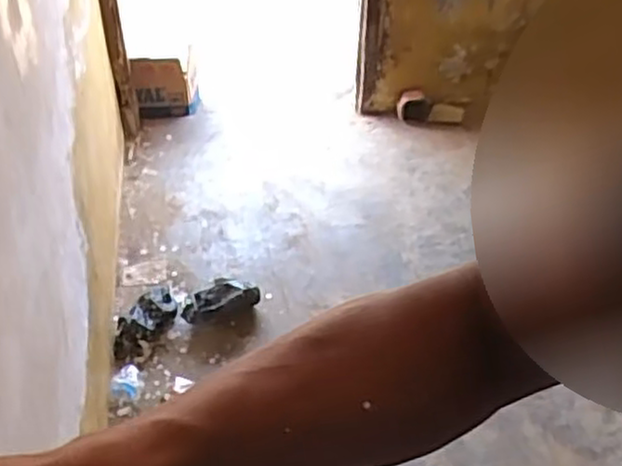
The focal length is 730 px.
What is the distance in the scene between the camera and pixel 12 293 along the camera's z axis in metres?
0.951

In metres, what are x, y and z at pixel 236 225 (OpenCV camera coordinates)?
(-0.225, -0.018, 2.134)

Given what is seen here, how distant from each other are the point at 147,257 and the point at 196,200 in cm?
28.0

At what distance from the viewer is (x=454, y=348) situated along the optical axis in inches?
14.32

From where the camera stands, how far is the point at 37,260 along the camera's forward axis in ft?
3.615

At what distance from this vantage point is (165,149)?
2.411 metres

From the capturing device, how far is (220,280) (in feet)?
6.220

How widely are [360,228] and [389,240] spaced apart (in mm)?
88

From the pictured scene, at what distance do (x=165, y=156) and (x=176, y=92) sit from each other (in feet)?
0.904

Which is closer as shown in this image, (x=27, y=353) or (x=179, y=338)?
(x=27, y=353)

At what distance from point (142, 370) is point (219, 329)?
24.5 centimetres

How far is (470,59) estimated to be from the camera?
251.3 cm

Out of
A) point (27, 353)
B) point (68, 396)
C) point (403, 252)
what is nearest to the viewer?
point (27, 353)

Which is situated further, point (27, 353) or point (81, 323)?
point (81, 323)

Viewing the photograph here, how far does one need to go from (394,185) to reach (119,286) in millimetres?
905

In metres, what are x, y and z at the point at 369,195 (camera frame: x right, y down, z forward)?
(0.162, -0.104, 2.257)

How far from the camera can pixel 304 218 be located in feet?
7.027

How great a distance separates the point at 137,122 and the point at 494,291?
1243mm

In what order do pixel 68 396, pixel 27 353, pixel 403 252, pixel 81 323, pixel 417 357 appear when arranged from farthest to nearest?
pixel 403 252
pixel 81 323
pixel 68 396
pixel 27 353
pixel 417 357

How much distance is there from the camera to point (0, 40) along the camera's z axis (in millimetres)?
1077

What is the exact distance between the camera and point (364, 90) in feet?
8.299

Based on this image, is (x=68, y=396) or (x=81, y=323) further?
(x=81, y=323)

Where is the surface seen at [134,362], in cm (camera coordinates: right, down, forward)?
(-42.9, 31.4, 170.7)
